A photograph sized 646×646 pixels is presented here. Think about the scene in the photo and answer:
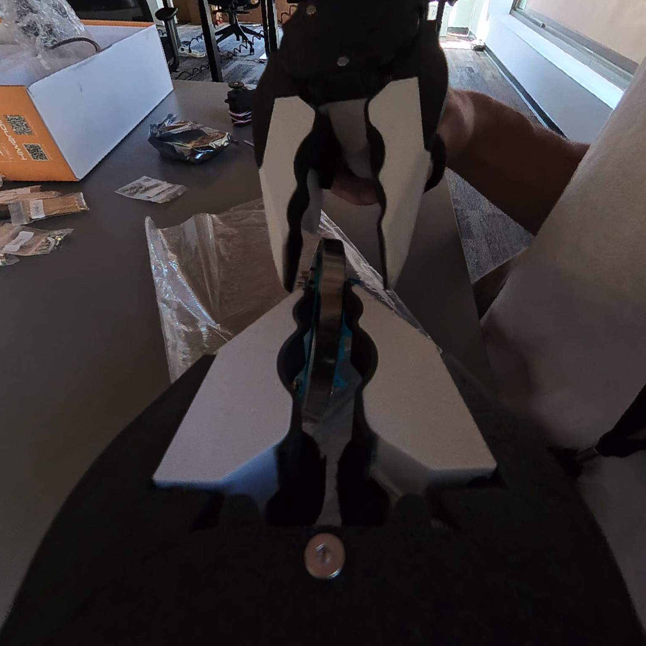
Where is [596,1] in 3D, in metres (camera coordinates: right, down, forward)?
(1.887, -2.217, 2.248)

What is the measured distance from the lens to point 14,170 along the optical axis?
35.6cm

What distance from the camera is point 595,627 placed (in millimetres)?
45

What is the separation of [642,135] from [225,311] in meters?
0.254

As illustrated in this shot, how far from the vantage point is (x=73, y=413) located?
0.651 feet

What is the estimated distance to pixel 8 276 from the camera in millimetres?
272

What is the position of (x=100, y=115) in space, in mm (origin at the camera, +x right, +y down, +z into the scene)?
(-257, -241, 398)

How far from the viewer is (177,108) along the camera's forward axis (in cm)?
52.2

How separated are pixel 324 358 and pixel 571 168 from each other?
272mm

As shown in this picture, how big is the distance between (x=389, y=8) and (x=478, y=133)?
0.118 m

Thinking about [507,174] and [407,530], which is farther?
[507,174]

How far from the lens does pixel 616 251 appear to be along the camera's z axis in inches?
6.24

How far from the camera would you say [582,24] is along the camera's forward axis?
238.1cm

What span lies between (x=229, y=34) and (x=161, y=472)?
5.033m

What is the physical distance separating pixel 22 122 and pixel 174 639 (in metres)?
0.440

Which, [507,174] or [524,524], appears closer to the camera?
[524,524]

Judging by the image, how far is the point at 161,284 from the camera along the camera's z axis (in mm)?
265

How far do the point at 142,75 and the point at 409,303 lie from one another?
1.693ft

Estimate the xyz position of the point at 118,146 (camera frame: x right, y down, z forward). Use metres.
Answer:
(-0.255, -0.223, 0.431)

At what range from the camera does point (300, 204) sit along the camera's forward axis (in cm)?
17.1

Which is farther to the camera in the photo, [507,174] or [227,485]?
[507,174]
